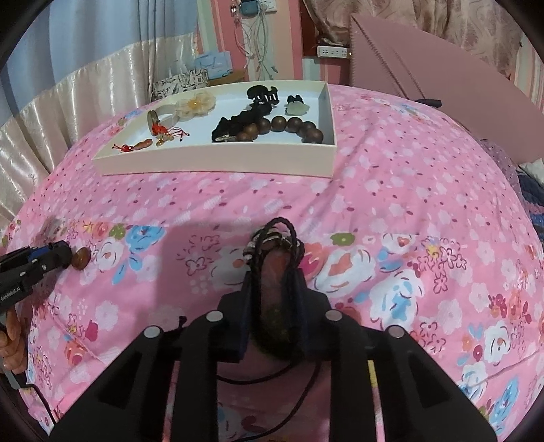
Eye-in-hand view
The scene depth at the oval reddish-brown pendant at pixel (275,292) is 4.6 inches.
In this photo, of the surface at (228,151) and the surface at (311,117), the one closer to the camera is the surface at (228,151).
The camera is separated from the surface at (380,242) by 5.2 inches.
For the surface at (185,275) versus the surface at (388,182), closer to the camera is the surface at (185,275).
Seen from the camera, the surface at (418,131) lies at a depth of 9.0 inches.
